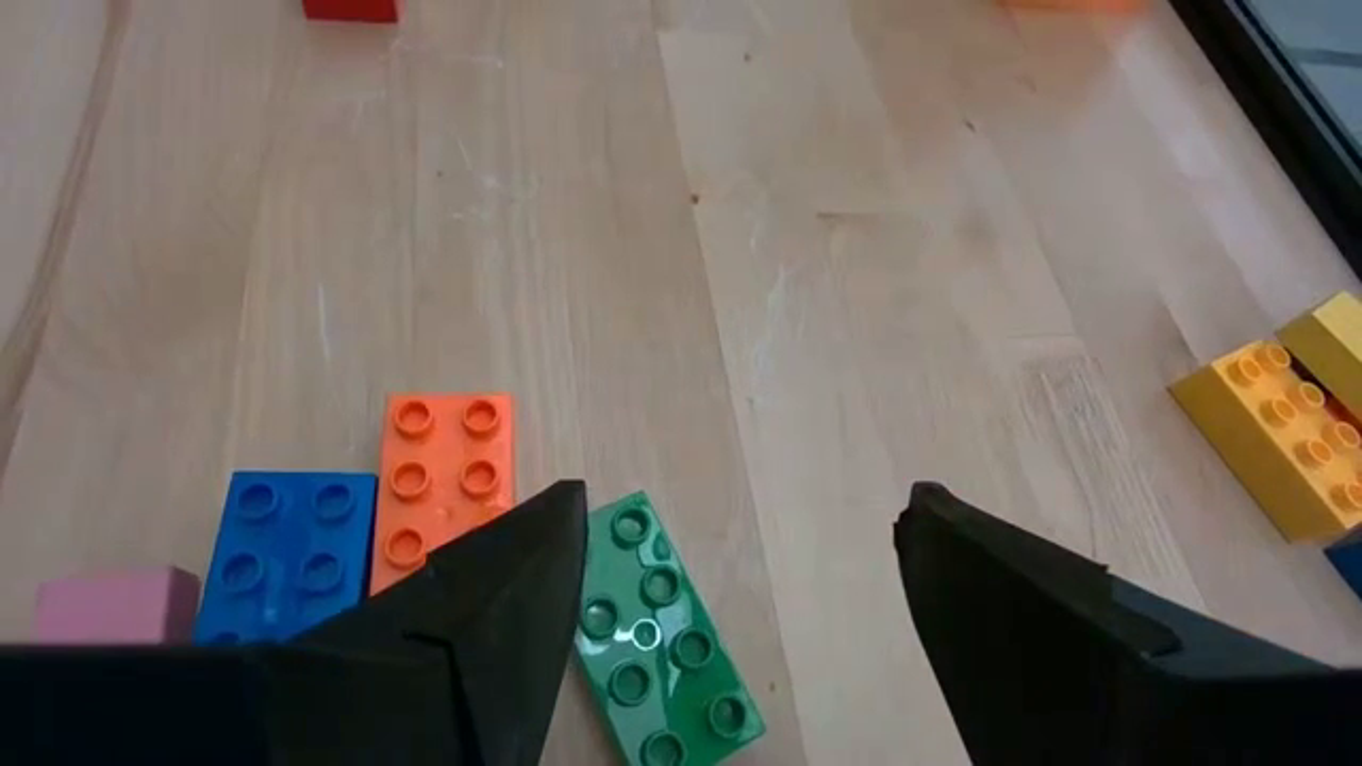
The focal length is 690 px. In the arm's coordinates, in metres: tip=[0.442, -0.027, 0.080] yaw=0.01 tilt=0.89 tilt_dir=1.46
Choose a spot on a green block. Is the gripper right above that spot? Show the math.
Green block: pixel (654, 626)
Spot straight below the gripper: (684, 601)
Offset right in the picture ≈ -0.007 m
Offset up in the picture ≈ -0.006 m
Picture right, in the arm's axes = (cos(yaw), sin(yaw)) = (cos(0.01), sin(0.01)) = (1.000, 0.010)
Picture up, in the arm's axes = (-sin(yaw), cos(yaw)) = (-0.010, 1.000)
Move = offset right * picture right + offset up * picture up = -0.007 * (1.000, 0.010) + (-0.006) * (-0.010, 1.000) = (-0.007, -0.006) m
Target = tip + move = (0.442, -0.027) + (-0.007, -0.006) = (0.435, -0.033) m
Distance to move = sqrt((-0.007)^2 + (-0.006)^2) = 0.009 m
Lined up (within 0.02 m)? 0.009 < 0.02, so yes
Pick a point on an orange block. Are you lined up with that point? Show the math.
Orange block: pixel (443, 488)
Spot straight below the gripper: (684, 601)
Offset right in the picture ≈ -0.060 m
Offset up in the picture ≈ 0.024 m
Picture right, in the arm's axes = (cos(yaw), sin(yaw)) = (cos(0.01), sin(0.01)) = (1.000, 0.010)
Picture up, in the arm's axes = (-sin(yaw), cos(yaw)) = (-0.010, 1.000)
Move = offset right * picture right + offset up * picture up = -0.060 * (1.000, 0.010) + 0.024 * (-0.010, 1.000) = (-0.060, 0.023) m
Target = tip + move = (0.442, -0.027) + (-0.060, 0.023) = (0.382, -0.004) m
Distance to move = sqrt((-0.060)^2 + 0.023^2) = 0.064 m
Lined up (within 0.02 m)? 0.064 >= 0.02, so no
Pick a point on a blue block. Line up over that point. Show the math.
Blue block: pixel (288, 558)
Spot straight below the gripper: (684, 601)
Offset right in the picture ≈ -0.090 m
Offset up in the picture ≈ 0.005 m
Picture right, in the arm's axes = (cos(yaw), sin(yaw)) = (cos(0.01), sin(0.01)) = (1.000, 0.010)
Picture up, in the arm's axes = (-sin(yaw), cos(yaw)) = (-0.010, 1.000)
Move = offset right * picture right + offset up * picture up = -0.090 * (1.000, 0.010) + 0.005 * (-0.010, 1.000) = (-0.090, 0.004) m
Target = tip + move = (0.442, -0.027) + (-0.090, 0.004) = (0.352, -0.023) m
Distance to move = sqrt((-0.090)^2 + 0.004^2) = 0.090 m
Already lined up (within 0.02 m)? 0.090 >= 0.02, so no
